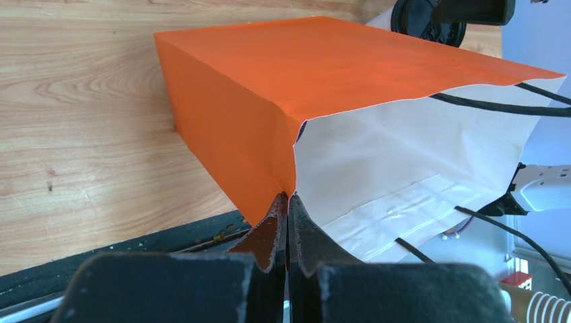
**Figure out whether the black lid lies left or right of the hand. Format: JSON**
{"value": "right"}

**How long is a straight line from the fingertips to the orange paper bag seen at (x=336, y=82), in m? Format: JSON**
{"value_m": 0.068}

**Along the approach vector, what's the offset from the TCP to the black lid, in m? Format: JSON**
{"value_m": 0.285}

